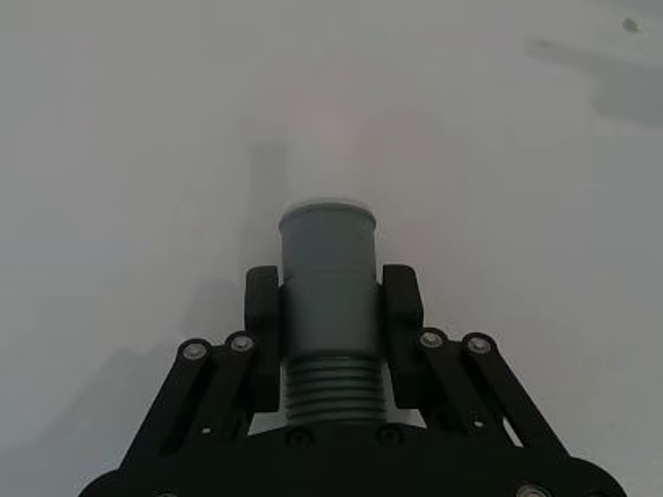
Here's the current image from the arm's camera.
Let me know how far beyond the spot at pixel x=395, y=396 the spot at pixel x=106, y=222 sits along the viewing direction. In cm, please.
~4.6 centimeters
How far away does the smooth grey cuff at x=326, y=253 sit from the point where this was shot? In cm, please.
~16.4 centimeters
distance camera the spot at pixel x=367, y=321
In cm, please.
~15.9 centimeters
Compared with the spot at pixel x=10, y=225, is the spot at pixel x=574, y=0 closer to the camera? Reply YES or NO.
NO
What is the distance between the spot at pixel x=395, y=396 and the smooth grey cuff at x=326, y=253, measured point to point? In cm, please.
~3.9 centimeters
